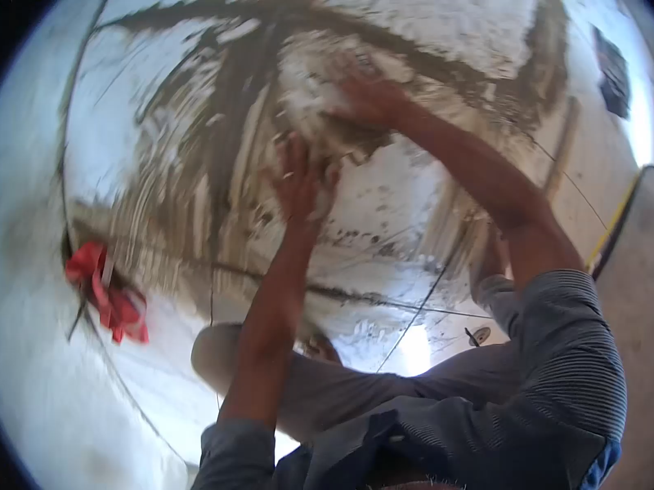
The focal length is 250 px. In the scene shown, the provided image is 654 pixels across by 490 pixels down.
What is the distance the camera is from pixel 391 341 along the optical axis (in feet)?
2.140

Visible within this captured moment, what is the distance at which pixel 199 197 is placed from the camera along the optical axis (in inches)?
16.98

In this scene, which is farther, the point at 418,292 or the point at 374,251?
the point at 418,292

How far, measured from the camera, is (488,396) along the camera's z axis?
0.235 meters

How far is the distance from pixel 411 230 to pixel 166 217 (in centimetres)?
50.8

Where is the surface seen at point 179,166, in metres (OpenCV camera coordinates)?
(-0.280, -0.150, 0.400)

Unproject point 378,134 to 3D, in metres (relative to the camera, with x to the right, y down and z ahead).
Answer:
(0.084, -0.189, 0.392)

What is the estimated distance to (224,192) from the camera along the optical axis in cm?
43.3

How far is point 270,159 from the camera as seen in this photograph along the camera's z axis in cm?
41.0

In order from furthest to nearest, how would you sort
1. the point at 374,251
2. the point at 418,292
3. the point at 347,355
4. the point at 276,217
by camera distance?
the point at 347,355 > the point at 418,292 > the point at 374,251 > the point at 276,217

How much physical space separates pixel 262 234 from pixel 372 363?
19.88 inches

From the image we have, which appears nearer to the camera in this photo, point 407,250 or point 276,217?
point 276,217

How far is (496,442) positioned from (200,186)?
0.533 m

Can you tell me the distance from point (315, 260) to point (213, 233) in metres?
0.216

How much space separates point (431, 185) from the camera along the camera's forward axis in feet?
1.476

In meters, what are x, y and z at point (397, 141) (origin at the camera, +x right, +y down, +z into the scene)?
(0.123, -0.186, 0.409)

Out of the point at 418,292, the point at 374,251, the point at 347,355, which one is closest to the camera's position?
the point at 374,251

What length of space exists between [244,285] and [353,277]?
242 mm

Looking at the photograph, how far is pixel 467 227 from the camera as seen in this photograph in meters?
0.497

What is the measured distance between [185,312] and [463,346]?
2.722ft

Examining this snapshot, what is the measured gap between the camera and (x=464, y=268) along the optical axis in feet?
1.803

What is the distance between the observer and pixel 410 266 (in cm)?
53.2

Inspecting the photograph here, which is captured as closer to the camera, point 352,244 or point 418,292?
point 352,244
